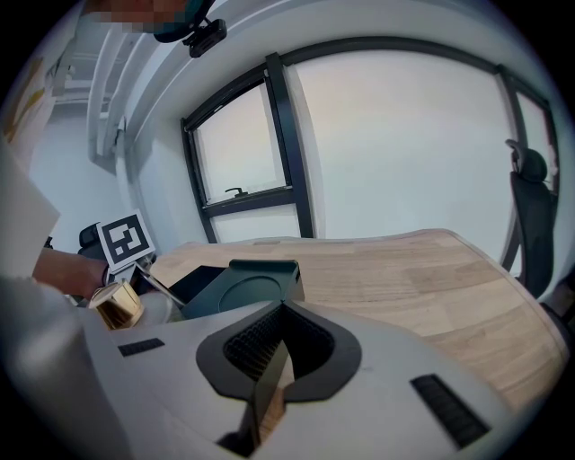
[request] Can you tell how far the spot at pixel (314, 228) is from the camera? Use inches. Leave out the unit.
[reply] 30.1
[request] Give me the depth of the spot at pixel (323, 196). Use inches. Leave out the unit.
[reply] 28.8
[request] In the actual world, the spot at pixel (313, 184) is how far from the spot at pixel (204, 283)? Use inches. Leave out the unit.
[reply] 26.8
